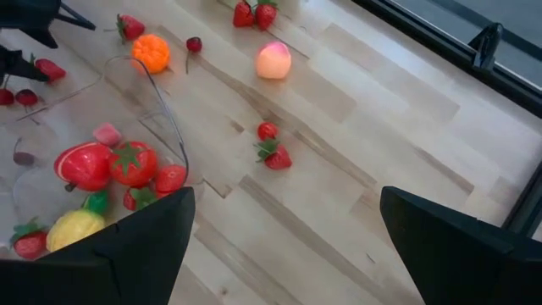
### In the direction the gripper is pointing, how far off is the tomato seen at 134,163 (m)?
about 0.194m

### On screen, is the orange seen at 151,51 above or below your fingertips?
above

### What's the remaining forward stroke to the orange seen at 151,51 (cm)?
about 30.6cm

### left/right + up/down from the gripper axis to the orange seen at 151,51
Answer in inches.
6.9in to the left, 2.1in up

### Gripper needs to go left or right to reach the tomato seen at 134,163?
left

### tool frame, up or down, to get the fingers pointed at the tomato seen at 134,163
down

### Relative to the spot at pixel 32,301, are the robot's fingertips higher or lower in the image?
higher

